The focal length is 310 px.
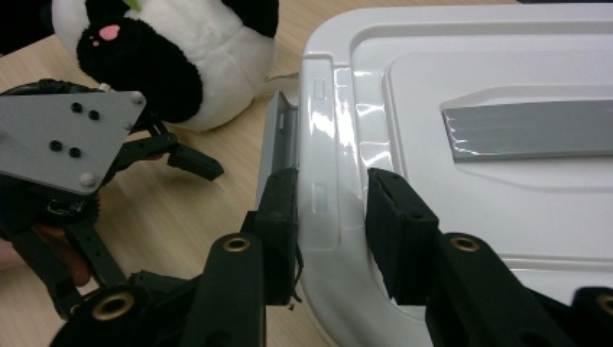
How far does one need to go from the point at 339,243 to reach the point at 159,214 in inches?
7.59

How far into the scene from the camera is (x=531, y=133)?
0.184 metres

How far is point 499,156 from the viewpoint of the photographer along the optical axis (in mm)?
177

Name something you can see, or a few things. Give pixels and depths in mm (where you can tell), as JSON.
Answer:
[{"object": "lid", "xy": [461, 130], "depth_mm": 184}, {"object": "side latch", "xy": [278, 138]}]

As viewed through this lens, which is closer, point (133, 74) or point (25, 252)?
point (25, 252)

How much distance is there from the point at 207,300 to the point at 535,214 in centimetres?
17.7

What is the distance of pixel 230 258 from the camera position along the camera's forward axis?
0.220 feet

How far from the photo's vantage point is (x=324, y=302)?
0.333 ft

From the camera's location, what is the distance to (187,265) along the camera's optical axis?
0.771ft

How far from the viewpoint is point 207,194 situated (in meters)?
0.264

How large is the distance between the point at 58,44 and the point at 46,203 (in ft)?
0.983

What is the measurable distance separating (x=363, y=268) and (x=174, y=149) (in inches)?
7.25

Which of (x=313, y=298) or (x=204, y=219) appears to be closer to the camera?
(x=313, y=298)

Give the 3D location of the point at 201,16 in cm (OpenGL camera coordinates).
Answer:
(-7.7, 11.7, -23.1)

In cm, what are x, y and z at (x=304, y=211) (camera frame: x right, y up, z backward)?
(0.0, -1.5, -12.4)

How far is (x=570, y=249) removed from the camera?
15.2cm

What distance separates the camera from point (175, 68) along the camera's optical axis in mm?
224

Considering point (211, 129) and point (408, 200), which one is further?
point (211, 129)
